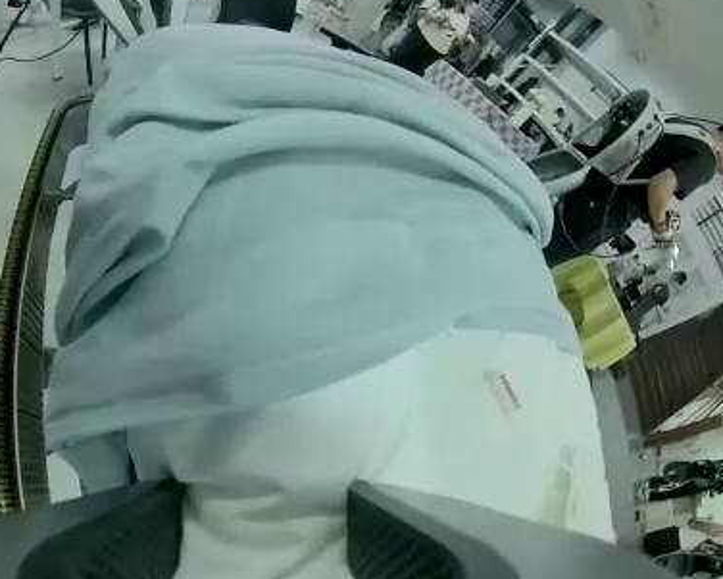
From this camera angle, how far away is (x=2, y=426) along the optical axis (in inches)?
2.65

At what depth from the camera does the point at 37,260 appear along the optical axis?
0.127 metres

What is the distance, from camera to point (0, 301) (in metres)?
0.092

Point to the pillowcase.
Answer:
(285, 197)

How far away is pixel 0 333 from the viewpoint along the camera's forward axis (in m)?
0.086

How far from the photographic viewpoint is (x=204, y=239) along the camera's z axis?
9.6 centimetres

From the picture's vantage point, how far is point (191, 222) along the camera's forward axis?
0.095m

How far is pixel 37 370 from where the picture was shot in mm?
106

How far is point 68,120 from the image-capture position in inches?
7.27
